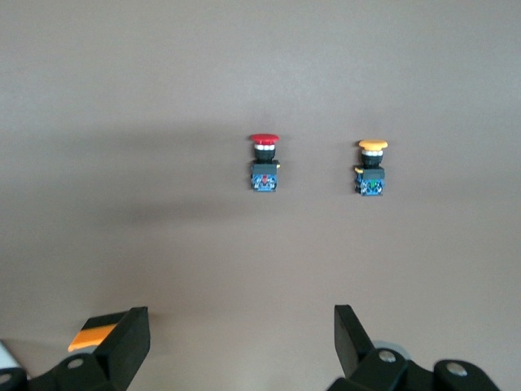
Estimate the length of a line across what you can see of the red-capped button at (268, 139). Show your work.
Actual size ≈ 3.6 cm
Opposite edges: (251, 139), (278, 139)
Size in the image = 278 − 251 = 27 px
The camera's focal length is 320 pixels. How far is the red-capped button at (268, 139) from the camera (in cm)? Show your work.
Distance from the camera = focal length × actual size ÷ size in the image = 320 × 3.6 ÷ 27 = 42.7 cm
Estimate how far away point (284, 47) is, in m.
0.41
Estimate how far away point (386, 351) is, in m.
0.11
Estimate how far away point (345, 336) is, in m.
0.13
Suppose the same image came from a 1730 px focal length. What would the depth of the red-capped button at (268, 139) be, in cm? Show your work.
Distance from the camera = focal length × actual size ÷ size in the image = 1730 × 3.6 ÷ 27 = 230.7 cm
